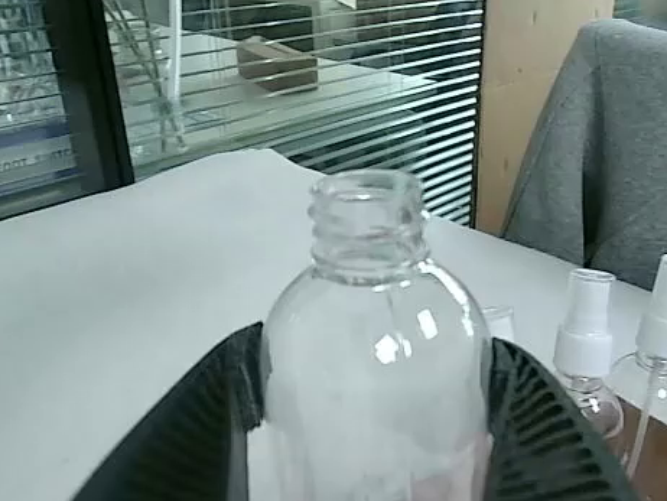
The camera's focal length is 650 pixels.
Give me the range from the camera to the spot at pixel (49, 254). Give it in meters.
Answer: Approx. 0.64m.
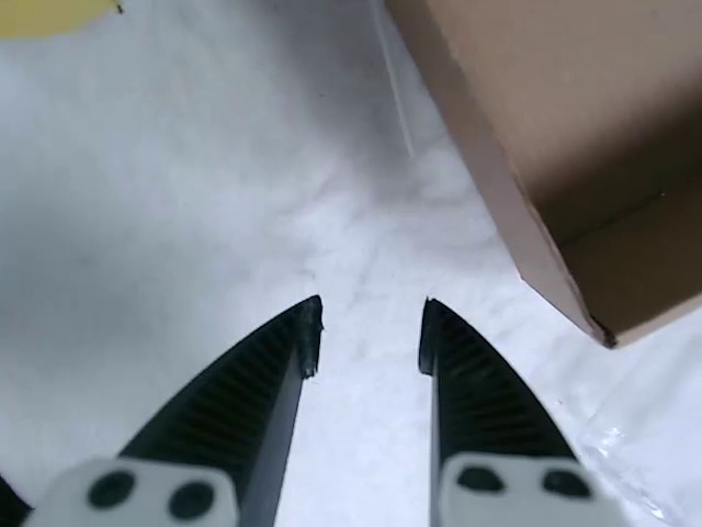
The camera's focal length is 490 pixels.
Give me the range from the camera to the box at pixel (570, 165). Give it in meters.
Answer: Approx. 0.17m.
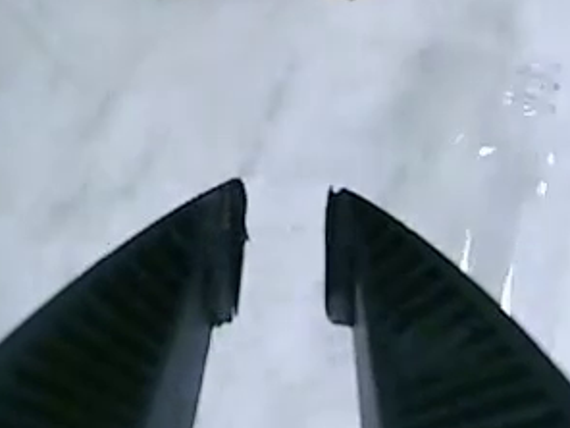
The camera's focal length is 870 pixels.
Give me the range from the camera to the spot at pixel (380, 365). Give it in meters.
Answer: Approx. 0.10m.
